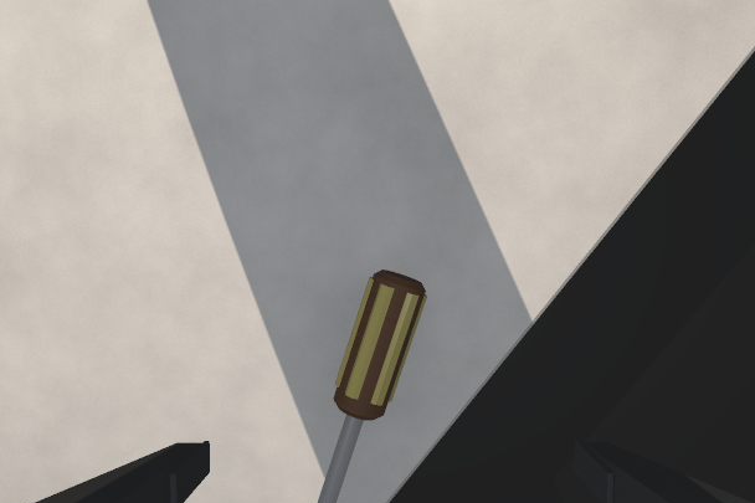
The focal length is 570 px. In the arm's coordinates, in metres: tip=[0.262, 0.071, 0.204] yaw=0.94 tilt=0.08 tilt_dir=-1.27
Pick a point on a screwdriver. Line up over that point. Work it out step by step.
Screwdriver: pixel (371, 368)
Where the gripper would land: (403, 361)
Error right in the picture ~ -0.014 m
Error up in the picture ~ -0.001 m
Picture right, in the arm's axes = (cos(yaw), sin(yaw)) = (cos(0.94), sin(0.94)) = (0.590, 0.808)
Picture up, in the arm's axes = (-sin(yaw), cos(yaw)) = (-0.808, 0.590)
Move = error right * picture right + error up * picture up = -0.014 * (0.590, 0.808) + (-0.001) * (-0.808, 0.590) = (-0.007, -0.012) m
New position = tip + move = (0.262, 0.071) + (-0.007, -0.012) = (0.255, 0.059) m
Distance to move = sqrt((-0.007)**2 + (-0.012)**2) = 0.014 m
Lined up already (within 0.02 m)? 0.014 < 0.02, so yes
